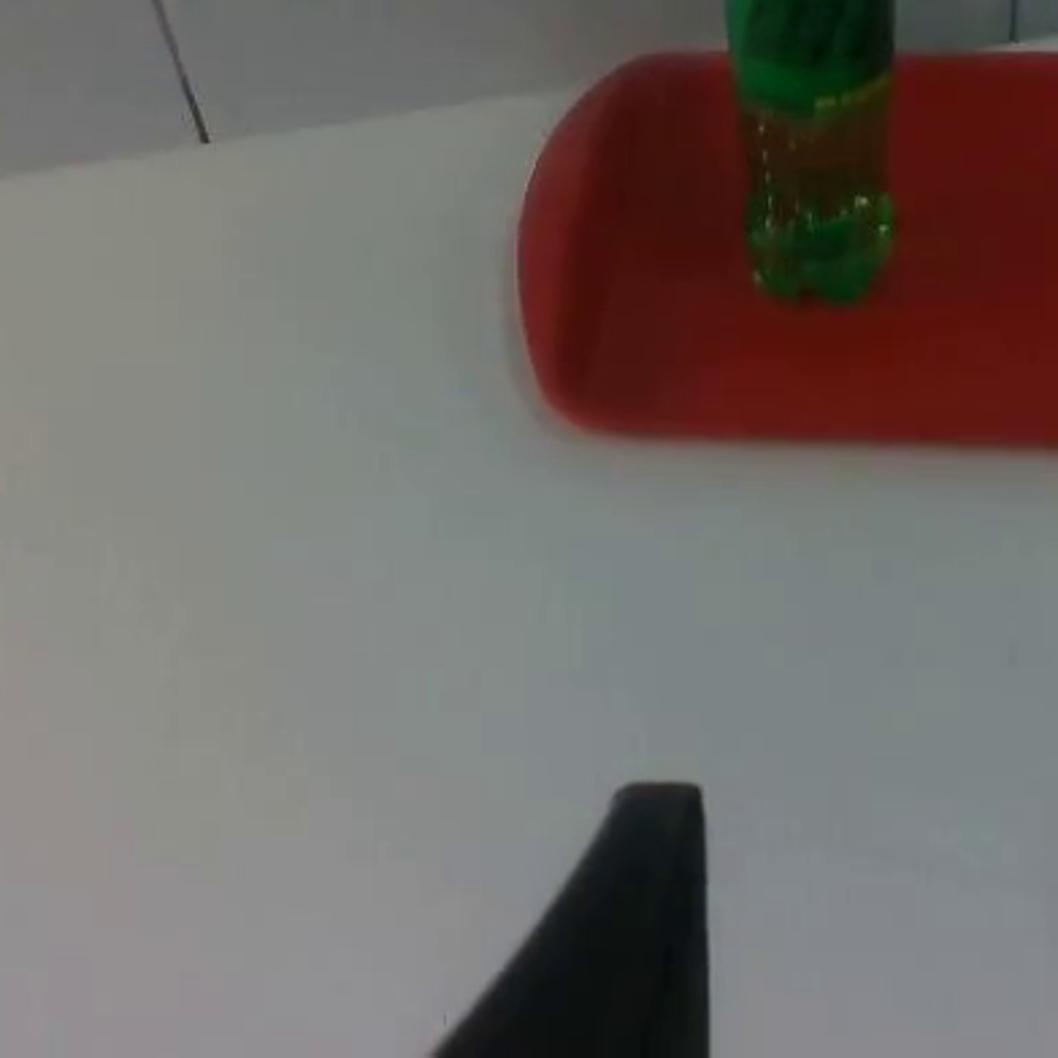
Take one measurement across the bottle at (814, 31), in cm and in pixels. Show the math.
Physical size ≈ 5.8 cm
Endpoints: (729, 31), (894, 31)
Apparent size = 894 − 729 = 165 px
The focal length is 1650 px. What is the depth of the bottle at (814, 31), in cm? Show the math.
Depth = focal length × physical size ÷ apparent size = 1650 × 5.8 ÷ 165 = 58.0 cm
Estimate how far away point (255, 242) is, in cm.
71.7
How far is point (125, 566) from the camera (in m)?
0.58
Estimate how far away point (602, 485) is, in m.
0.60
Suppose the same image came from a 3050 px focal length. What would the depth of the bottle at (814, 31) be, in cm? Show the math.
Depth = focal length × physical size ÷ apparent size = 3050 × 5.8 ÷ 165 = 107.2 cm
